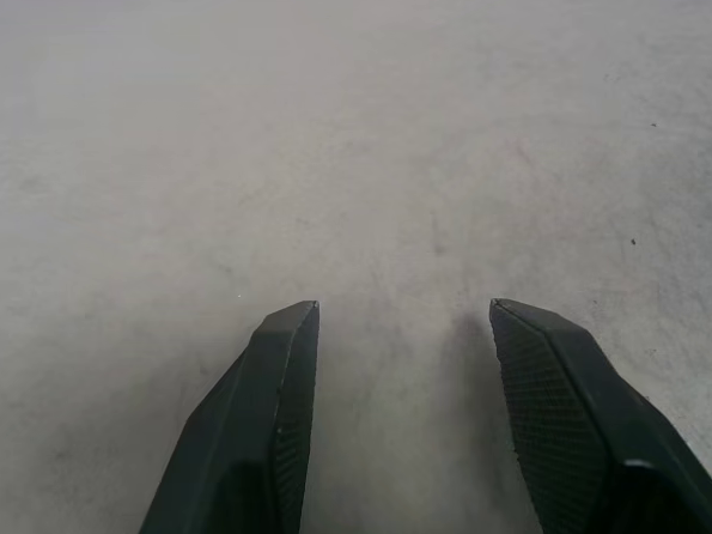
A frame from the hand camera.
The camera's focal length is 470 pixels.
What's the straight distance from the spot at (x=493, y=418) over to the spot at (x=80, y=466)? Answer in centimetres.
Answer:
roughly 6.9 cm
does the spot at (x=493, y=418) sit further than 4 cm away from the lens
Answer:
Yes
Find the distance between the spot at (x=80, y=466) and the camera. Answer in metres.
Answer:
Roughly 0.076 m.
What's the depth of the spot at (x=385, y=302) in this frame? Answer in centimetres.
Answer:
Its depth is about 10.2 cm.
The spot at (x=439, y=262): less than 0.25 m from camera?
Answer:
Yes
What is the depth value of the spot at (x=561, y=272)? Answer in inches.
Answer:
That's 4.2 in.
